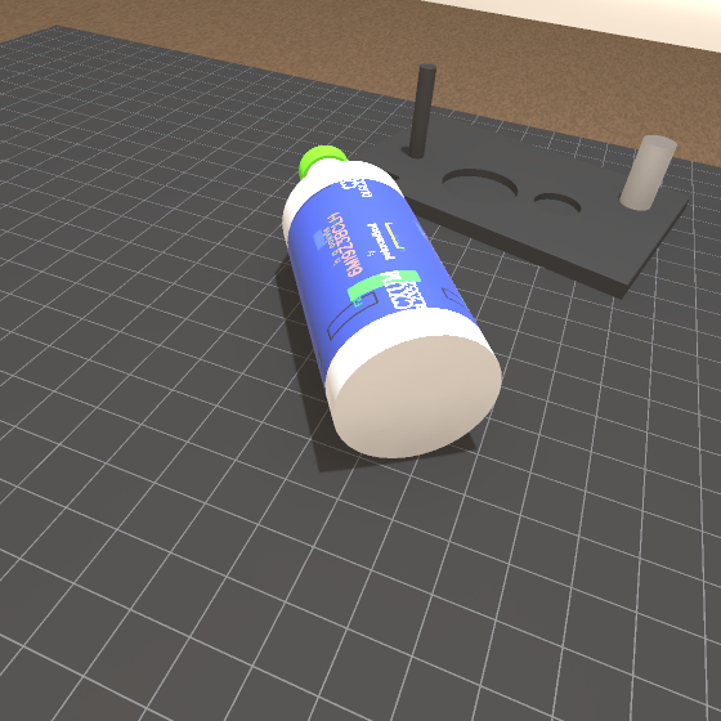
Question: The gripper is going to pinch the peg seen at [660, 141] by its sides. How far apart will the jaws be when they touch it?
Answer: ~0.8 in

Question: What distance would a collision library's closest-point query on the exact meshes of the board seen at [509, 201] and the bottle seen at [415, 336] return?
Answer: ~1.5 in

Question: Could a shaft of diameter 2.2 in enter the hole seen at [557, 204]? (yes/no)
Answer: No

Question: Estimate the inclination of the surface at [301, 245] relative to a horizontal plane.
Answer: ~66°

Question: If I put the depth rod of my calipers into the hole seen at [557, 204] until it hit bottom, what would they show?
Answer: ~0.2 in

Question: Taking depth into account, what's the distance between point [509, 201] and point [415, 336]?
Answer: ~9.5 in

